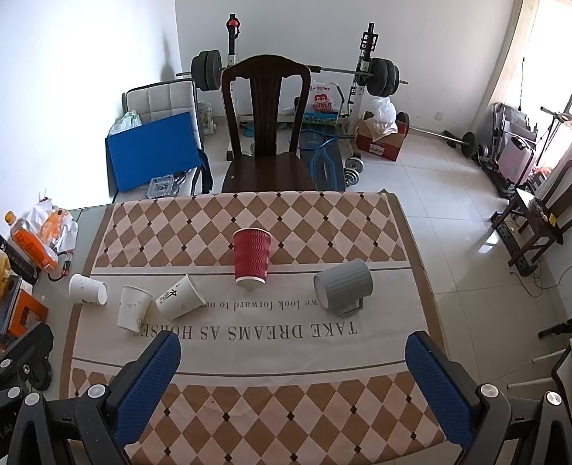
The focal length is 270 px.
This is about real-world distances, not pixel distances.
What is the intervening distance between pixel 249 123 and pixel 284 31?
35.00 inches

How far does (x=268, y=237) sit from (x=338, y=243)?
0.19 m

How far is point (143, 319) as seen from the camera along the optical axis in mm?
519

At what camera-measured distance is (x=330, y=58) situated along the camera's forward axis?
1.89 m

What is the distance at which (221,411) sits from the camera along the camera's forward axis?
41.5 cm

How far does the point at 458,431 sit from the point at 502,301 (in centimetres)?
194.6

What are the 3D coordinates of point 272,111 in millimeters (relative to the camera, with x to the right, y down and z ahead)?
(-67, -607, 1253)

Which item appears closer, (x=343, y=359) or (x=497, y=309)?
(x=343, y=359)

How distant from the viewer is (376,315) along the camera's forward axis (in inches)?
21.69

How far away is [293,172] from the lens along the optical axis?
1.36 metres

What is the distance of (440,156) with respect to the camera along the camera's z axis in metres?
2.31

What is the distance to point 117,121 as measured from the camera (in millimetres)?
1127

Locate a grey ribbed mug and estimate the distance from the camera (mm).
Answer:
(343,289), 508 mm

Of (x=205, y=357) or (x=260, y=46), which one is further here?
(x=260, y=46)

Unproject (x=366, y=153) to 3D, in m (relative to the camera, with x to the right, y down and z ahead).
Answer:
(0.687, -0.689, 2.193)

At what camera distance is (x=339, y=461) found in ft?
1.17

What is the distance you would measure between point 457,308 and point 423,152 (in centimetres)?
163.1

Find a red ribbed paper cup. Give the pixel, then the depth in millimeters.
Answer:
(252, 256), 553 millimeters

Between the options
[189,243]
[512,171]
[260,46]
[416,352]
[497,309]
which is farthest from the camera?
[512,171]
